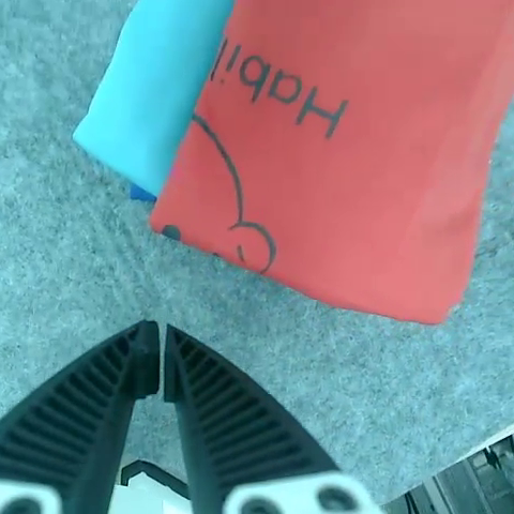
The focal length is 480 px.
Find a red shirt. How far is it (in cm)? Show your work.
Position in the image: (343, 161)
Edges: (200, 93), (487, 168)
Apparent span = sqrt((487 - 200)^2 + (168 - 93)^2) = 297 px
Physical span ≈ 12.9 cm
Depth = focal length * physical span / apparent span = 480 * 12.9 / 297 = 20.8 cm
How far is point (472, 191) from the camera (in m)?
0.209
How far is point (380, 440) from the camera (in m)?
0.274
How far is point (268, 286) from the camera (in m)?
0.267
